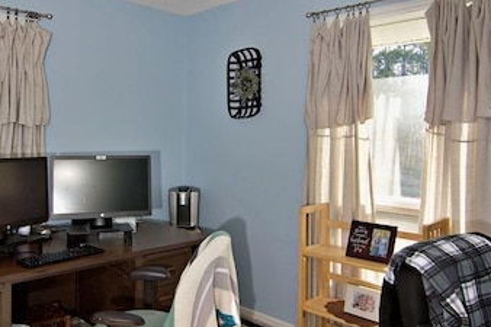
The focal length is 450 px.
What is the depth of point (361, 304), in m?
2.561
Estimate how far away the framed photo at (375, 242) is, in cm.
250.6
